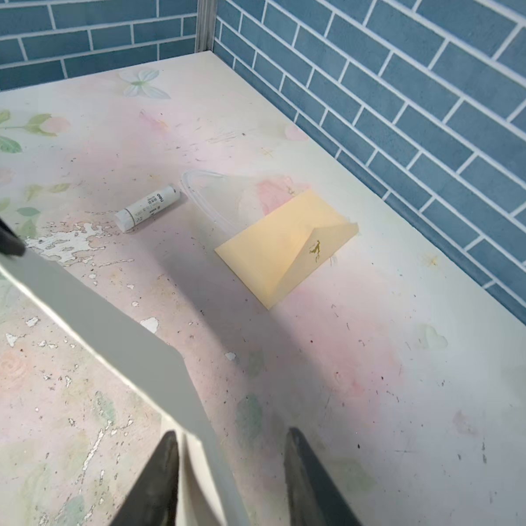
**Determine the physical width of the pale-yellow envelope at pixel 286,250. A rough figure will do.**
Roughly 108 mm.

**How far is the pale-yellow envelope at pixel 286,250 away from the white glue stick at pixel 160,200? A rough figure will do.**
Roughly 196 mm.

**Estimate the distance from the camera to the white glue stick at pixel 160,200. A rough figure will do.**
Roughly 420 mm.

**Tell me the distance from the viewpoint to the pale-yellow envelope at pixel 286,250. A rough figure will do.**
Roughly 444 mm.

